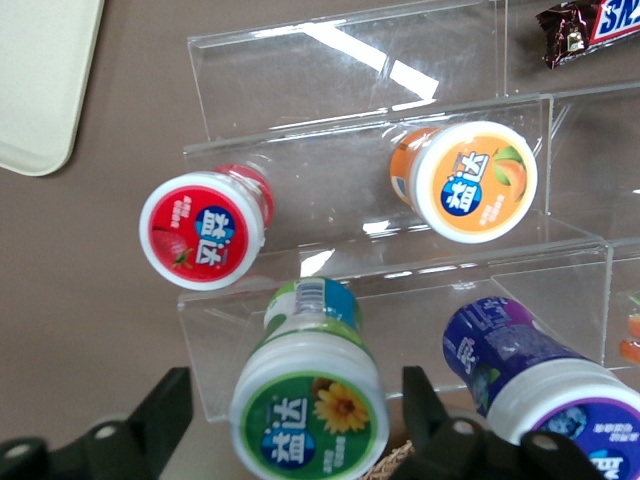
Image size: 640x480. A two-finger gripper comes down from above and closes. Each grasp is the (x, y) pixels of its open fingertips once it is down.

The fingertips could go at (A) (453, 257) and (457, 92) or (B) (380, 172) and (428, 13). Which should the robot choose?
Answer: A

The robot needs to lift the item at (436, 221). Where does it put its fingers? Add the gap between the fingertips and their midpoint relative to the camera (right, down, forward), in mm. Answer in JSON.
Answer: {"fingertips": [[432, 249], [479, 103]], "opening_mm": 77, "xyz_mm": [68, -32, 199]}

